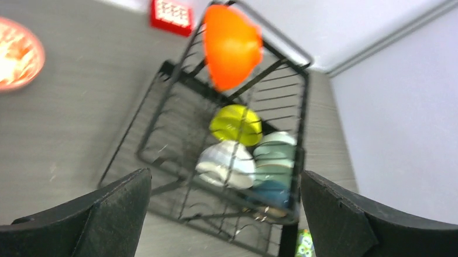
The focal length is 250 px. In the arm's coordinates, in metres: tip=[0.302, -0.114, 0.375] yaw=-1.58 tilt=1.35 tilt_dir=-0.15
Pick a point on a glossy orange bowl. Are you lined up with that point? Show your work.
Glossy orange bowl: pixel (13, 52)
Going straight down, the gripper lands at: (111, 227)
Gap right in the picture ≈ -0.198 m
Gap up in the picture ≈ 0.244 m
Picture right, in the arm's axes = (cos(yaw), sin(yaw)) = (cos(-1.58), sin(-1.58)) = (-0.009, -1.000)
Picture up, in the arm's axes = (-sin(yaw), cos(yaw)) = (1.000, -0.009)
Move = gap right · picture right + gap up · picture up = -0.198 · (-0.009, -1.000) + 0.244 · (1.000, -0.009) = (0.246, 0.196) m
Target = tip + move = (0.302, -0.114) + (0.246, 0.196) = (0.548, 0.082) m
Length of the move = √(0.246² + 0.196²) = 0.315 m
Lined up (within 0.02 m)? 0.315 ≥ 0.02, so no
